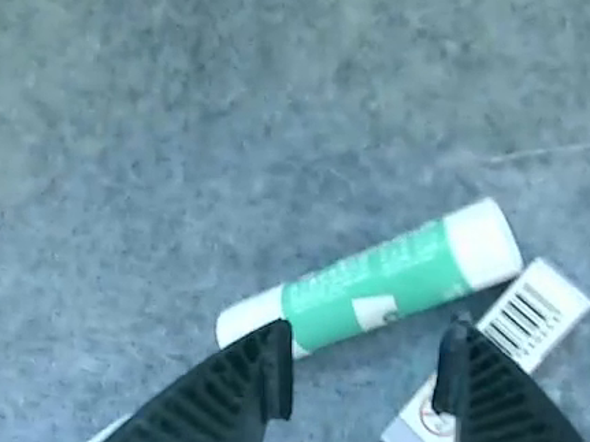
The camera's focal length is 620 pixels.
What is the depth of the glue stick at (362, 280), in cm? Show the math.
True span ≈ 1.9 cm
Opposite edges: (352, 255), (380, 325)
Span in the image = √((380 - 352)² + (325 - 255)²) = 75 px
Depth = focal length · true span / span in the image = 620 · 1.9 / 75 = 15.7 cm
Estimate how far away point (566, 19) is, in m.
0.151
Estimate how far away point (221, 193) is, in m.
0.187
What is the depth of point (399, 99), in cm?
16.6
